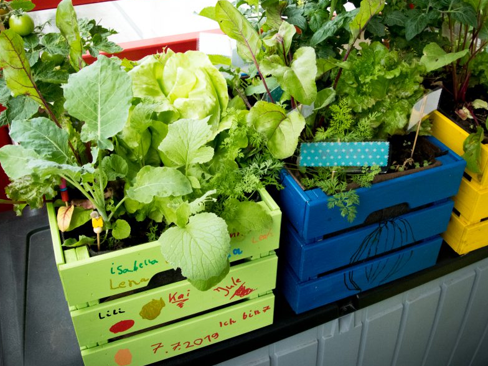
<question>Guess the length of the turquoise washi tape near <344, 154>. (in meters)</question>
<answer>0.142m</answer>
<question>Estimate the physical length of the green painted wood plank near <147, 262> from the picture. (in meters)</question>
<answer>0.318m</answer>
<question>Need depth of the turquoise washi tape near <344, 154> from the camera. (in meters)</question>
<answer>1.007m</answer>
